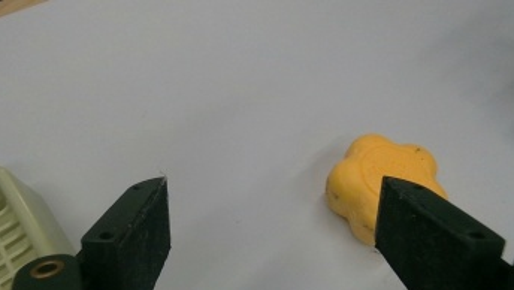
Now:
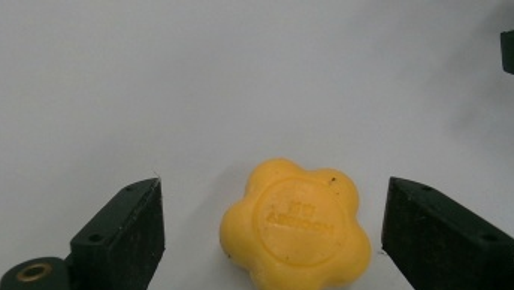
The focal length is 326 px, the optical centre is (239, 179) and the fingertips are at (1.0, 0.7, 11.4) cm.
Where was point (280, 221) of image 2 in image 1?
[380, 171]
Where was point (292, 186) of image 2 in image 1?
[387, 150]
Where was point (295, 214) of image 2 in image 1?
[390, 169]
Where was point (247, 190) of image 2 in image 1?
[350, 152]
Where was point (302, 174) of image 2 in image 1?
[394, 144]
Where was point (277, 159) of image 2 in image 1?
[373, 134]
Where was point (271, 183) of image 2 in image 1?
[371, 147]
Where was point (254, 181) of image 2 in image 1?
[357, 146]
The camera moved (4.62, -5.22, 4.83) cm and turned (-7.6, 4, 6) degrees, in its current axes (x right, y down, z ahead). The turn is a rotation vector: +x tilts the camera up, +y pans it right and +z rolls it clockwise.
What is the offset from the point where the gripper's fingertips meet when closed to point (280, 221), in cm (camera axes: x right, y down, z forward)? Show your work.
In image 1: (380, 171)
Lens distortion: small
Without the rotation = (380, 171) rotated by (7.6, -4, -6) degrees = (352, 115)
Disparity in y = 115 − 221 = -106 px
Pixels from centre = 115 − 179 = -64 px
Depth = (focal length × move down − pixels from centre × move ahead) ÷ disparity = (326 × (-5.22) − (-64) × 4.83) ÷ (-106) = (-1701.72 − (-309.12)) ÷ (-106) = -1392.6 ÷ (-106) = 13.1 cm
Right of the camera = (x − centre x) × depth ÷ focal length = (280 − 239) × 13.1 ÷ 326 = 1.6 cm
Down from the camera = (y − centre y) × depth ÷ focal length = (221 − 179) × 13.1 ÷ 326 = 1.7 cm
Offset = (right, down, depth) − fingertips = (1.6, 1.7, 13.1) − (1.0, 0.7, 11.4) = (0.6, 1.0, 1.7) cm
If I closed now, would that point be between the fingertips? maybe
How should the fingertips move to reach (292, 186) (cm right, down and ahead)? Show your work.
In image 1: (387, 150)
Lens distortion: small
Without the rotation = (387, 150) rotated by (7.6, -4, -6) degrees = (357, 93)
Disparity in y = 93 − 186 = -93 px
Pixels from centre = 93 − 179 = -86 px
Depth = (focal length × move down − pixels from centre × move ahead) ÷ disparity = (326 × (-5.22) − (-86) × 4.83) ÷ (-93) = (-1701.72 − (-415.38)) ÷ (-93) = -1286.34 ÷ (-93) = 13.8 cm
Right of the camera = (x − centre x) × depth ÷ focal length = (292 − 239) × 13.8 ÷ 326 = 2.2 cm
Down from the camera = (y − centre y) × depth ÷ focal length = (186 − 179) × 13.8 ÷ 326 = 0.3 cm
Offset = (right, down, depth) − fingertips = (2.2, 0.3, 13.8) − (1.0, 0.7, 11.4) = (1.2, -0.4, 2.4) cm
If I closed now, would that point be between the fingertips? no
